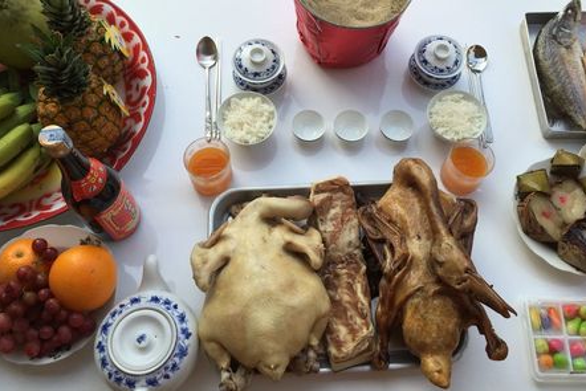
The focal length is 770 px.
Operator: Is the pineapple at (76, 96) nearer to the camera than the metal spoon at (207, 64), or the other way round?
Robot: the pineapple
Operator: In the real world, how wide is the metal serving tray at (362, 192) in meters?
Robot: 0.417 metres
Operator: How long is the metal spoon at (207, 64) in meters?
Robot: 0.181 metres
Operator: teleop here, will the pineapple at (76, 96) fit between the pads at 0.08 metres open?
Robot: no
